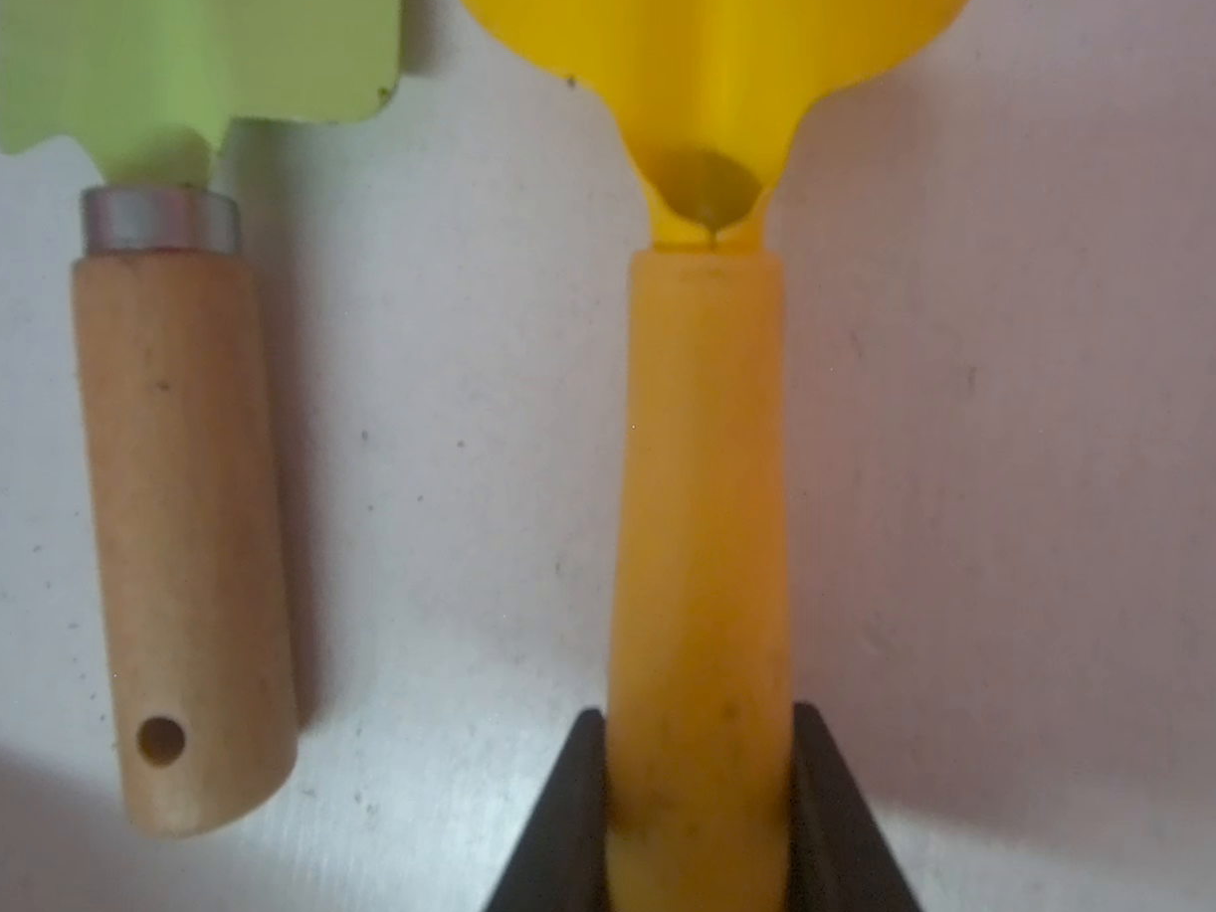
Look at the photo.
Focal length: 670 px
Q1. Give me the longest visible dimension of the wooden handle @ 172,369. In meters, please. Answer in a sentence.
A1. At full length, the wooden handle @ 172,369 measures close to 0.079 meters.

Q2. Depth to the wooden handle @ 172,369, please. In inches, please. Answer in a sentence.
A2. From where the picture was taken, the wooden handle @ 172,369 is about 3.7 inches away.

